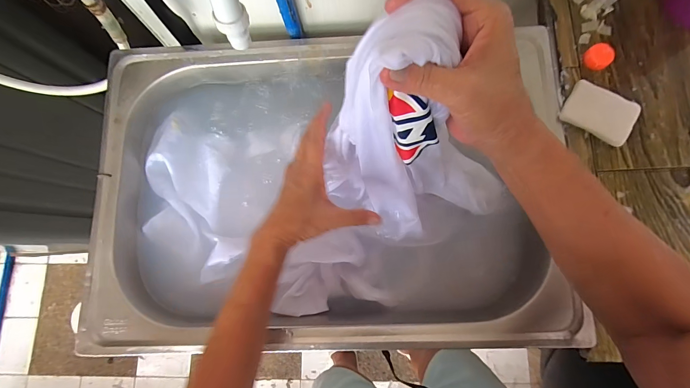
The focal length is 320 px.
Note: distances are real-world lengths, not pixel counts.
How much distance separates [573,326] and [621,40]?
37.2 centimetres

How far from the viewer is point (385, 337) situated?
0.375m

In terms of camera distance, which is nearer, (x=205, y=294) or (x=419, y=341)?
(x=419, y=341)

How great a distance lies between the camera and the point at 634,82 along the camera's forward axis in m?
0.409

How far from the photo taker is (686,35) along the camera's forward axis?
0.416 meters

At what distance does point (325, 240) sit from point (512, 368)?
3.518ft

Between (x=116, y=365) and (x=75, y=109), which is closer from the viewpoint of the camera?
(x=75, y=109)

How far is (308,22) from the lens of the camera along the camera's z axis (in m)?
0.447

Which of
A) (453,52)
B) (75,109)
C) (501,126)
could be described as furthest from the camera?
(75,109)

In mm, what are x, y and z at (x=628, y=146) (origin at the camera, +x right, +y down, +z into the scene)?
(349, -59, 394)

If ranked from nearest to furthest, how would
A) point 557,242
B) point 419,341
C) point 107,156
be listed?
1. point 557,242
2. point 419,341
3. point 107,156

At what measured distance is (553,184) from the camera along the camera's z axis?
0.785 ft

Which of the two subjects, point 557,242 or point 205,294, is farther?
point 205,294

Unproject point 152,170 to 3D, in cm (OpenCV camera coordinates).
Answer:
(-27.8, -3.4, 46.2)

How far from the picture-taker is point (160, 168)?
18.10 inches

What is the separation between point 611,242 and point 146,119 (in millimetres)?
551

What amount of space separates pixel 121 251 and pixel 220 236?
123 mm

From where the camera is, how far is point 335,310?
1.435ft

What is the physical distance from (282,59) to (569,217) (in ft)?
1.251

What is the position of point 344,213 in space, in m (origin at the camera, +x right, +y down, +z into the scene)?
(0.000, 0.022, 0.350)

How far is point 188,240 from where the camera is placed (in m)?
0.451

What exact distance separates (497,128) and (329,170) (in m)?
0.242

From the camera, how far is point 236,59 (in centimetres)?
44.5
